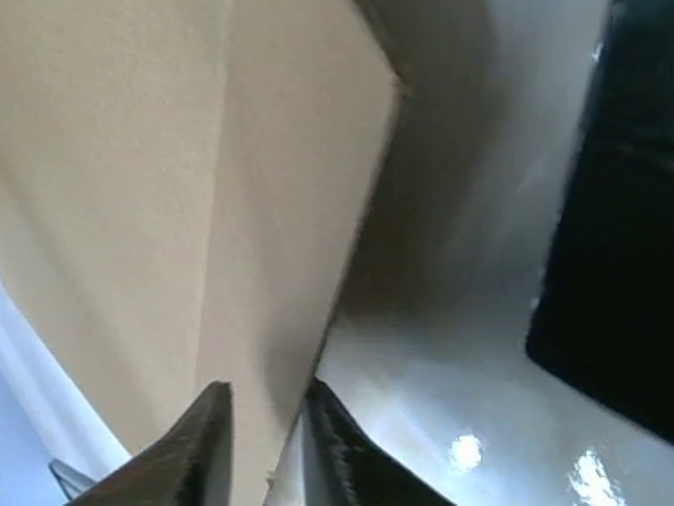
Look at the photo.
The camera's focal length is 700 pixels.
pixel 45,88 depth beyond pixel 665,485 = 11 centimeters.
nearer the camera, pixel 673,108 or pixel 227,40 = Pixel 673,108.
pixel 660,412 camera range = 10 centimeters.
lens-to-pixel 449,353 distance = 13 centimeters.
